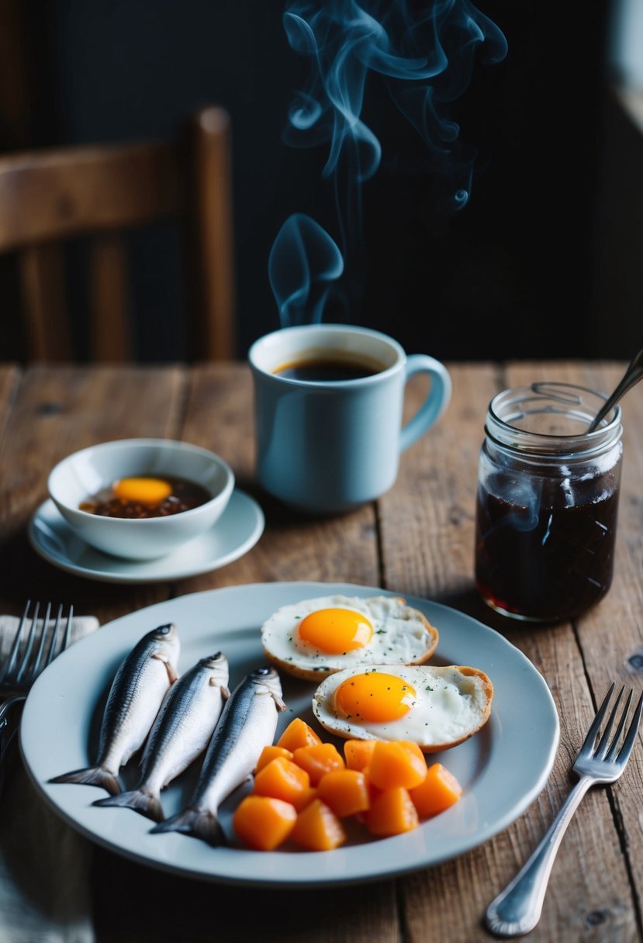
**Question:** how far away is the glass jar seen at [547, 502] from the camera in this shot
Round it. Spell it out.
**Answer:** Seventy-eight centimetres.

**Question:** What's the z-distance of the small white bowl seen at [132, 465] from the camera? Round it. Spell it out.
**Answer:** Ninety-two centimetres.

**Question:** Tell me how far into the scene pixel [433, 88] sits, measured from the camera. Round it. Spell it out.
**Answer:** Ninety-five centimetres.

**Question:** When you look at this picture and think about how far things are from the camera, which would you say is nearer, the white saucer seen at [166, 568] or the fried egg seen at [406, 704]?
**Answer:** The fried egg.

